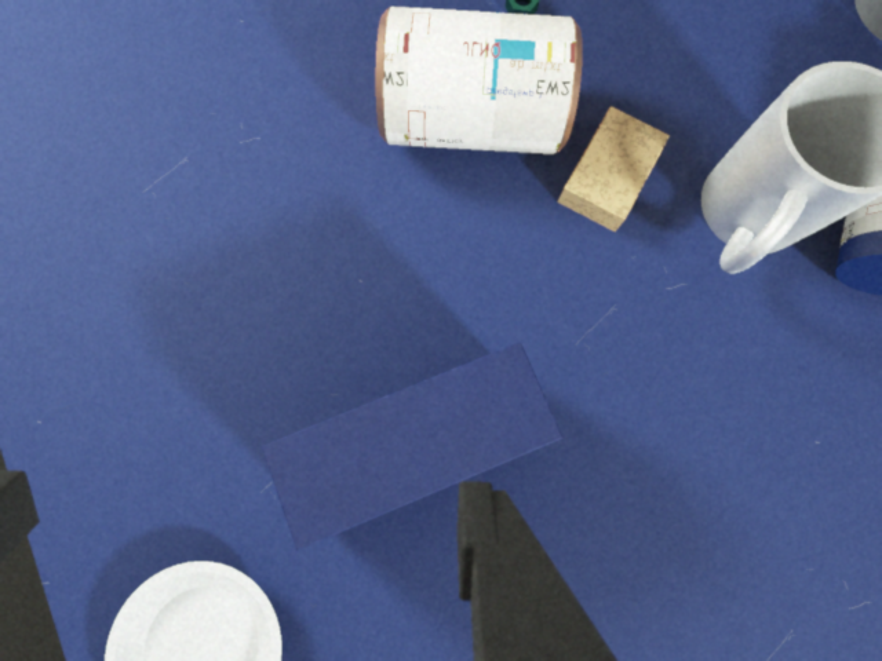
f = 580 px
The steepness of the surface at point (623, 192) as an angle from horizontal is 0°.
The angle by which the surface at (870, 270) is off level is 90°.
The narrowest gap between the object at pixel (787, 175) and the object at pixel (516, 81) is 93 mm.
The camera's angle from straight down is 12°.
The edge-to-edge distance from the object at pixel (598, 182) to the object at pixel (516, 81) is 13 mm.
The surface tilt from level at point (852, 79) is 90°.
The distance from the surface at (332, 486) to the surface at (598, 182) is 232 mm.
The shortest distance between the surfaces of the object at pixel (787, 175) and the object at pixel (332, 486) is 128 mm.
